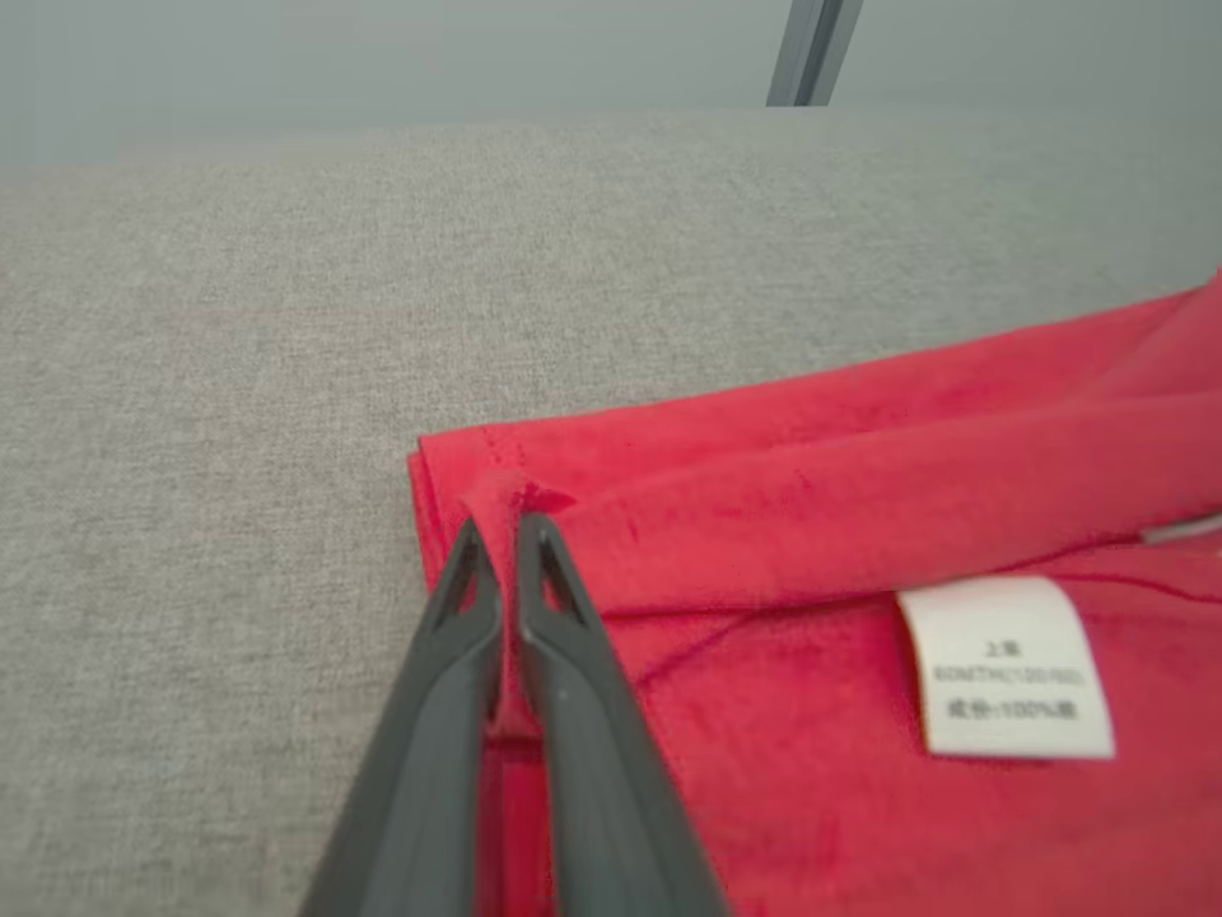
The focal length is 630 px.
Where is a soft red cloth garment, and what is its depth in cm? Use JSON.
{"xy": [1008, 832], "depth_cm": 8.8}
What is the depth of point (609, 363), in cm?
15.8
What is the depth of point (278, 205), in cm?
22.0
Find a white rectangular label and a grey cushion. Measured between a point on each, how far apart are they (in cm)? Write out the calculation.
White rectangular label: pixel (1013, 704), depth ≈ 9.4 cm
Grey cushion: pixel (69, 590), depth ≈ 12.1 cm
Difference in the image plane ≈ 16.6 cm
Depth difference = 12.1 − 9.4 = 2.7 cm
Straight-line distance = √(difference in the image plane² + depth difference²) = √(16.6² + 2.7²) = 16.8 cm
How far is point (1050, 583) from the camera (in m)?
0.10
